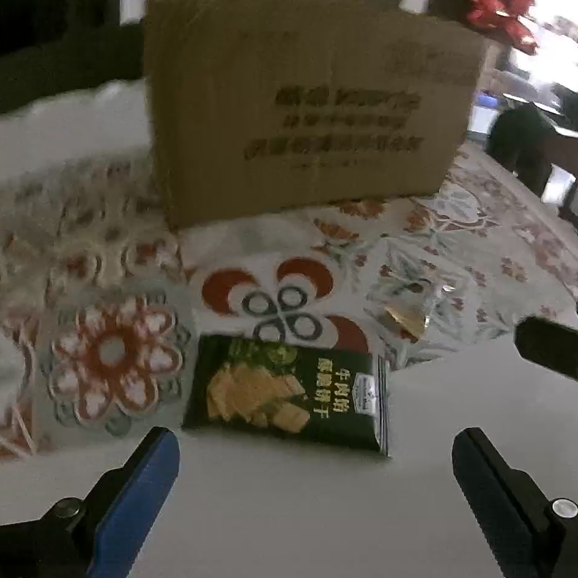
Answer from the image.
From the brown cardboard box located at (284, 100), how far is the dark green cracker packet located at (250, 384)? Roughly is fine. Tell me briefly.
About 6 in, straight-line.

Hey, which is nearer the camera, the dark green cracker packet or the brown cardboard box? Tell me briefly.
It's the dark green cracker packet.

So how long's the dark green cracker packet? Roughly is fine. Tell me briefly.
3 in or so.

